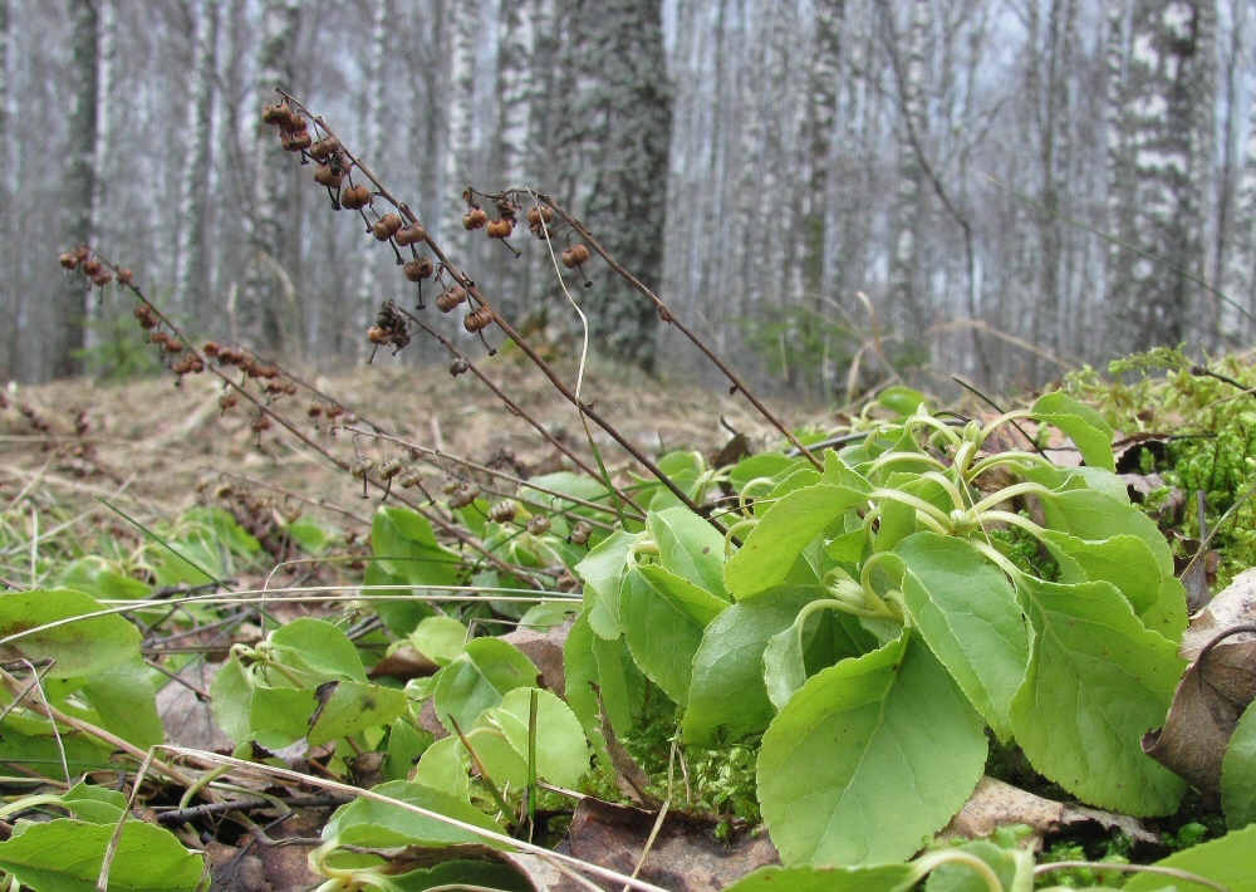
How wide do my fingers need to spread to hold the green leaf at (1097, 697)?
0.025 meters
How broad is the rosette of leaves at (899, 630)?
0.090 meters
How far into the scene is the green leaf at (1097, 697), counting from the camera?
0.157 meters
Checking: how far is the rosette of leaves at (899, 630) from the green leaf at (1097, 697)?
0.029 meters
